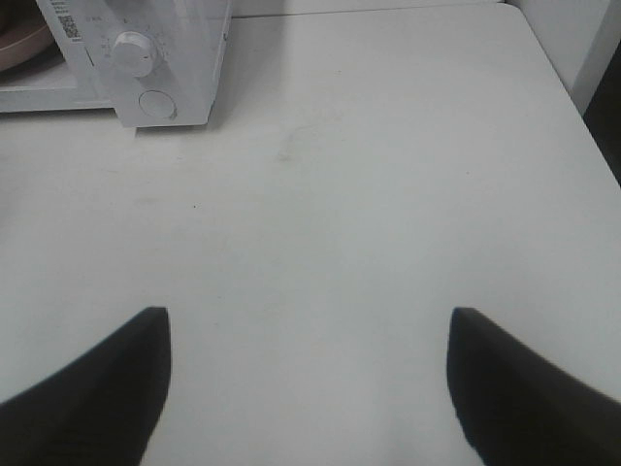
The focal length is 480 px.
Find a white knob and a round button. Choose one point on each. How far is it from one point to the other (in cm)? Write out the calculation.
White knob: pixel (134, 50), depth: about 43.0 cm
Round button: pixel (156, 102), depth: about 49.3 cm
Offset across the image: about 3.0 cm
Depth offset = 49.3 - 43.0 = 6.3 cm
Straight-line distance = sqrt(offset across the image^2 + depth offset^2) = sqrt(3.0^2 + 6.3^2) = 7.0 cm
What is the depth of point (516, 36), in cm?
62.3
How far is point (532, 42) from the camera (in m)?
0.612
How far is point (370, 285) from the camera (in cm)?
39.7
